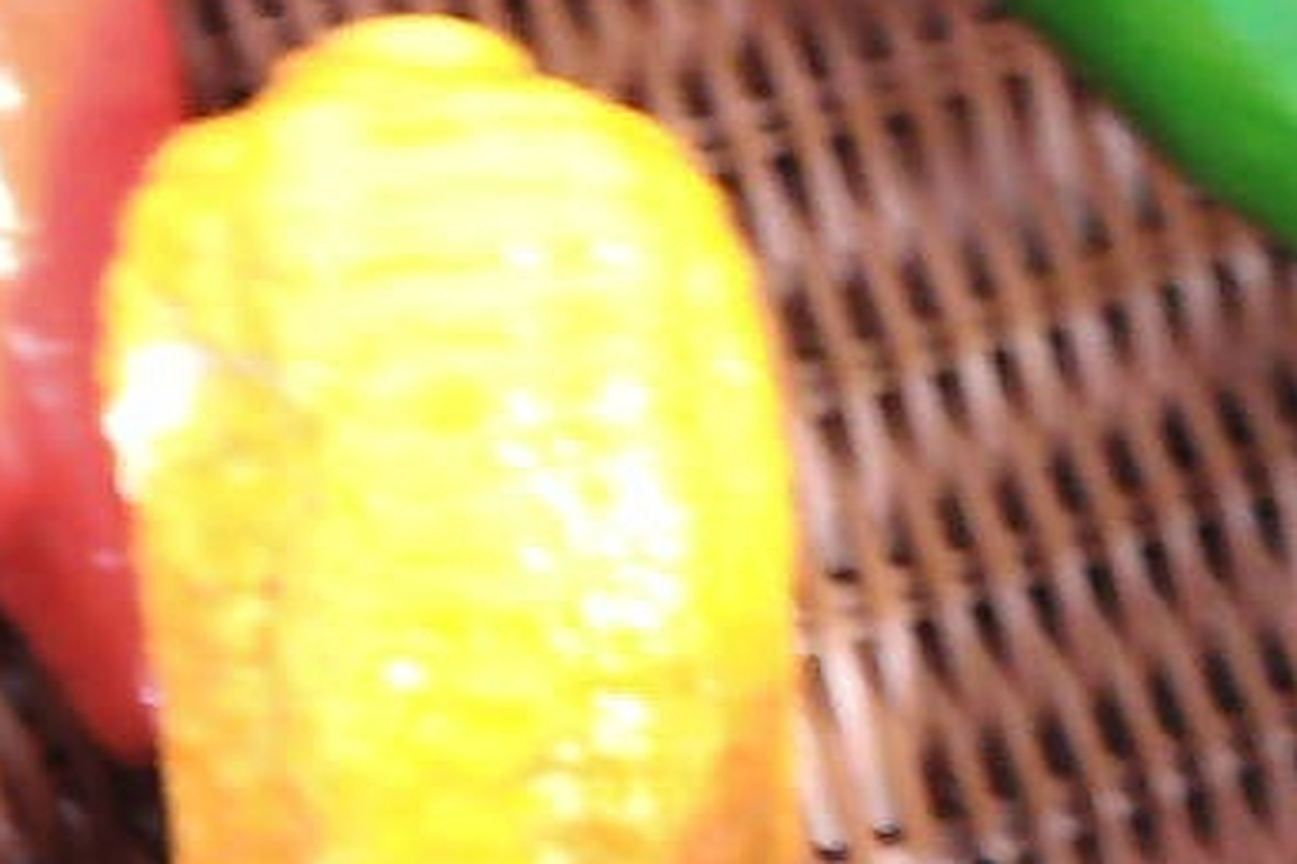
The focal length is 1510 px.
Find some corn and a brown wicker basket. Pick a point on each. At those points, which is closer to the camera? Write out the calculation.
Corn: pixel (445, 411), depth: about 9.0 cm
Brown wicker basket: pixel (1215, 595), depth: about 13.9 cm
Compare the depths: 9.0 < 13.9
Closer to the camera: corn
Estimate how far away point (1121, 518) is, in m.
0.140
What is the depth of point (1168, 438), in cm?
13.9
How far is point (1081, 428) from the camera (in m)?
0.139
